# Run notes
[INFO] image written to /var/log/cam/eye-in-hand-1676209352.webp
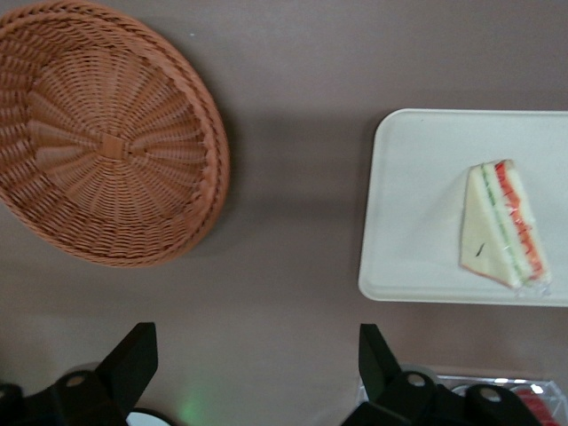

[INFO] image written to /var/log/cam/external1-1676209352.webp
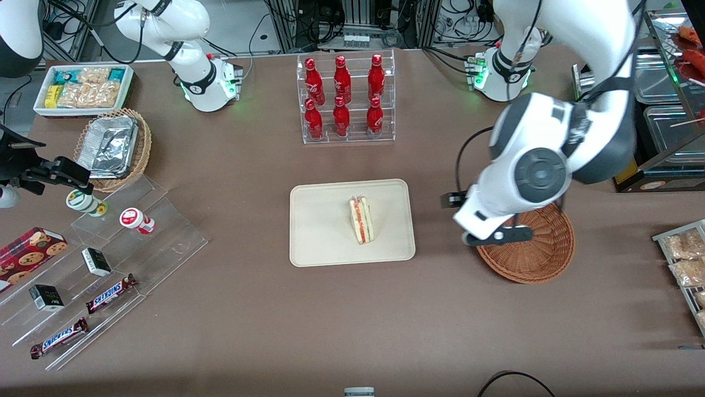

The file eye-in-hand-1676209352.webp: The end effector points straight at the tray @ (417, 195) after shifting 7.1 inches to the right and 1.3 inches up.
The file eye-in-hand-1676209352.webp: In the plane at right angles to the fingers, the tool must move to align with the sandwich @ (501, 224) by 9.9 inches to the right and 0.3 inches up.
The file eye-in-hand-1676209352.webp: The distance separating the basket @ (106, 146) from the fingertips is 14.0 inches.
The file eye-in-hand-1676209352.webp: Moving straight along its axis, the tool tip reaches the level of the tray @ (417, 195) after 11.0 inches.
